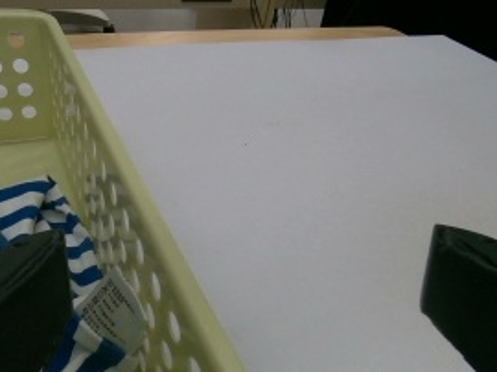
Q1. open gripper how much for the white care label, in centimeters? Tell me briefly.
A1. Around 2.6 centimeters across.

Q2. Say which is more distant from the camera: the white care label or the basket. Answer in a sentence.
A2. It would be the basket.

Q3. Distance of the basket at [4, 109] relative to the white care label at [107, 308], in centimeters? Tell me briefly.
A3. 18.2 centimeters or so.

